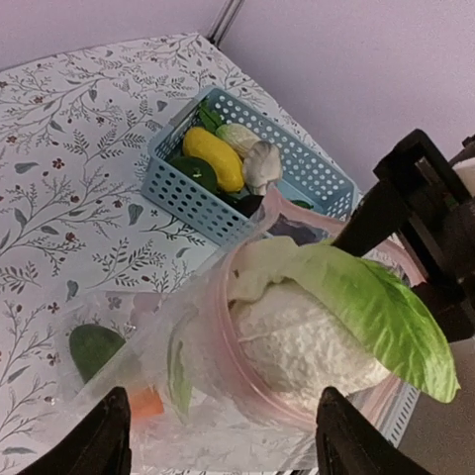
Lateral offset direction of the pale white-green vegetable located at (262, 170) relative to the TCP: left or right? Right.
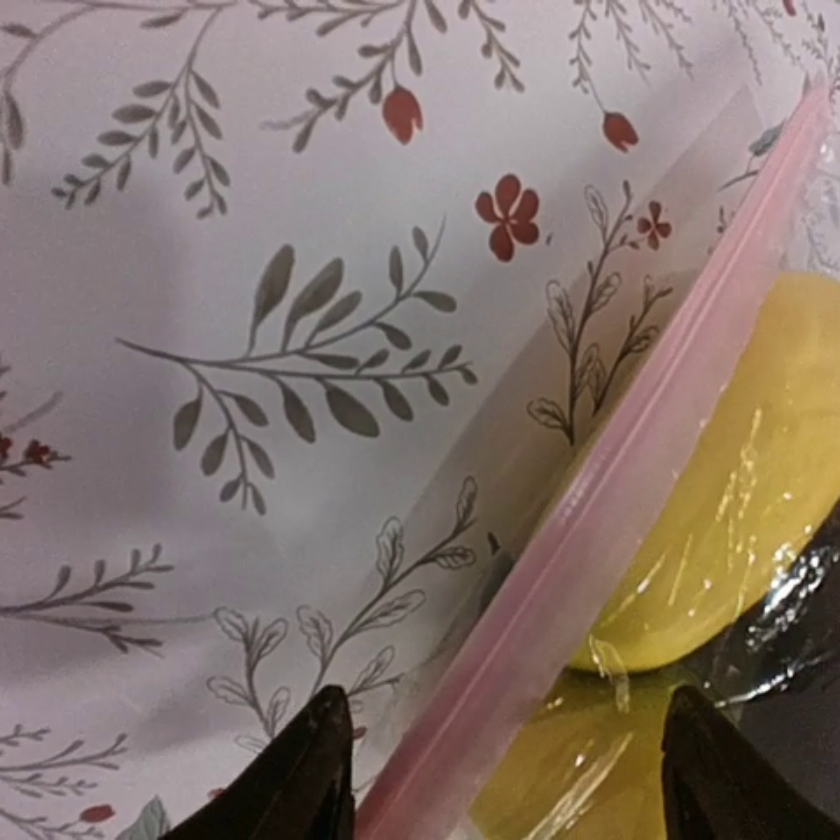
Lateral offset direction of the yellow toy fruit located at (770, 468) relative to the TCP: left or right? Right.
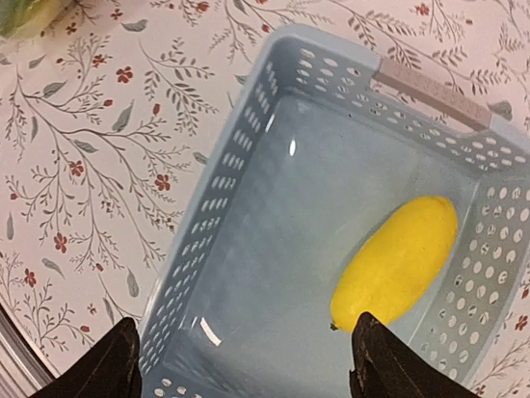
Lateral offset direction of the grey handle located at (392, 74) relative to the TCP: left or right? Right.
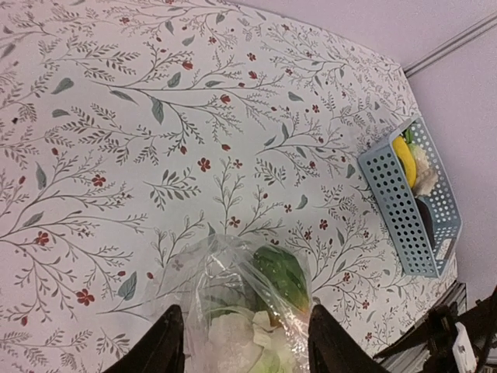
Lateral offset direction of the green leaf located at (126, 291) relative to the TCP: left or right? Left.
